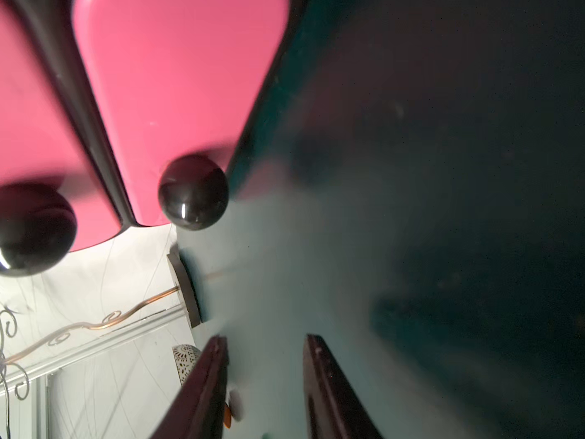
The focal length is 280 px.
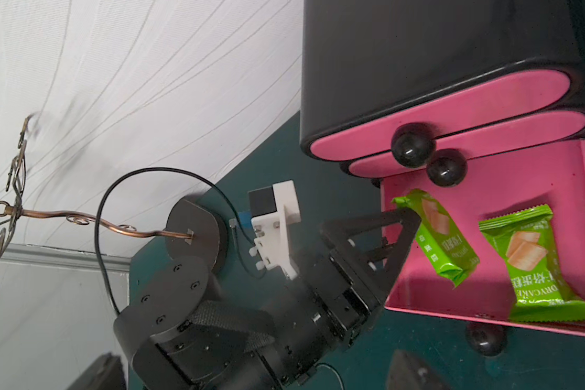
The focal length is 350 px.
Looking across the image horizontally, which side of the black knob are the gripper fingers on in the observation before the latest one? right
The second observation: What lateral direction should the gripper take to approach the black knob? right
